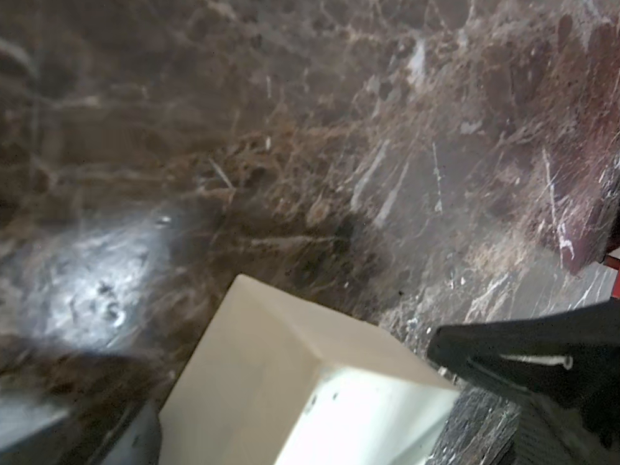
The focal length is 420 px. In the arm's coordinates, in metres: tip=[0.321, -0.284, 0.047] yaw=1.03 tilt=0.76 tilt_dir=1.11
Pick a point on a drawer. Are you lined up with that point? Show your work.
Drawer: pixel (260, 367)
Where the gripper would land if it went straight down: (334, 420)
Offset right in the image ≈ -0.010 m
Offset up in the image ≈ 0.014 m
Image right, in the arm's axes = (cos(yaw), sin(yaw)) = (cos(1.03), sin(1.03)) = (0.515, 0.857)
Image up, in the arm's axes = (-sin(yaw), cos(yaw)) = (-0.857, 0.515)
Move = offset right * image right + offset up * image up = -0.010 * (0.515, 0.857) + 0.014 * (-0.857, 0.515) = (-0.017, -0.001) m
Target = tip + move = (0.321, -0.284) + (-0.017, -0.001) = (0.304, -0.285) m
Distance to move = sqrt((-0.017)^2 + (-0.001)^2) = 0.017 m
Lined up (within 0.02 m)? 0.017 < 0.02, so yes
